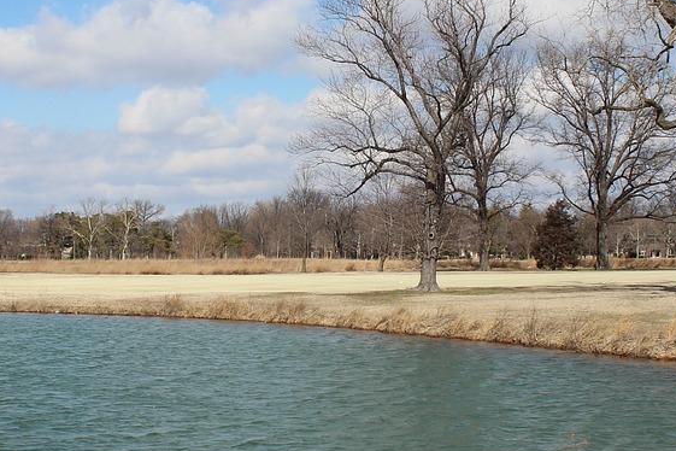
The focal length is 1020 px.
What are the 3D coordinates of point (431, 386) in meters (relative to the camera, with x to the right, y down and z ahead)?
(1.86, 3.19, 20.84)

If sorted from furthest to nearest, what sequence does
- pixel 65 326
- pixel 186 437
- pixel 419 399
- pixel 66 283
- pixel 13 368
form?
pixel 66 283 → pixel 65 326 → pixel 13 368 → pixel 419 399 → pixel 186 437

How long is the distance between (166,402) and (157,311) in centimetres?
2023

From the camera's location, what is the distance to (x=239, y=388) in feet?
67.1

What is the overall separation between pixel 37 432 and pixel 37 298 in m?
28.2

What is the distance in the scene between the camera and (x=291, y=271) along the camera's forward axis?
72.2 m

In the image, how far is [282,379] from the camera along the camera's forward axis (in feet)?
71.8

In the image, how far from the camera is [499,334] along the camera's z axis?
28287 millimetres

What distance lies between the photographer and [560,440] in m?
15.4

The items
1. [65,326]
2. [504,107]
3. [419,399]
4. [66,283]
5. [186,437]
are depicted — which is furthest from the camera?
[504,107]

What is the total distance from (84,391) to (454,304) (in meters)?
16.9

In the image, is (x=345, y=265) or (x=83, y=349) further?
(x=345, y=265)

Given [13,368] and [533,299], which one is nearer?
[13,368]

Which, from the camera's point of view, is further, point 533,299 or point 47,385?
point 533,299

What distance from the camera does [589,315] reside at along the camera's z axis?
28.5 meters

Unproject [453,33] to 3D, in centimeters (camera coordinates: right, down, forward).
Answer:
(439, -733, 3844)

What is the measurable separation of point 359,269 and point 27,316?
38.9 m

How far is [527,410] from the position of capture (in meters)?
17.9

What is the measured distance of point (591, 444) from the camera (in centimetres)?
1504

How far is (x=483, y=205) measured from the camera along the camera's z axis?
69959mm

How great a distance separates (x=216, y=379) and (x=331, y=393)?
3035 millimetres

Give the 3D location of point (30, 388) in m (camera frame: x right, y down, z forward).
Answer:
(-6.16, 3.25, 20.43)

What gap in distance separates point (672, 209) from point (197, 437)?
71.1 meters
